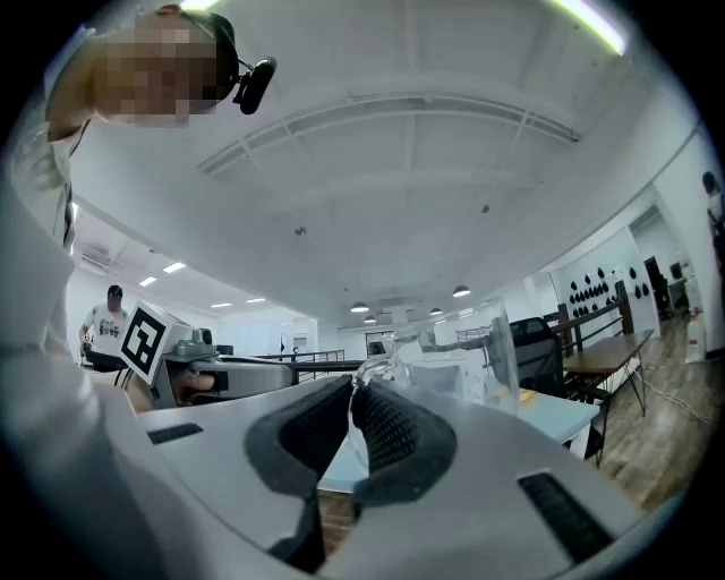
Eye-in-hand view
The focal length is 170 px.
Operator: What depth does the camera see the point at column 304, row 162 at (meters)?
Robot: About 1.97 m
Operator: How far is the point at column 281, row 229 from where the picture was taken (meters)?
Robot: About 3.01 m
Operator: Depth to the point at column 342, row 190, please. In meters, please.
Robot: About 2.52 m
Operator: Need depth of the point at column 315, row 270 from the camera. In meters, please.
Robot: About 4.35 m
Operator: nearer the camera? the point at column 453, row 179 or the point at column 415, row 248
Robot: The point at column 453, row 179
Operator: Can you tell how far the point at column 292, row 182 is from the camera (meters)?
Robot: About 2.21 m
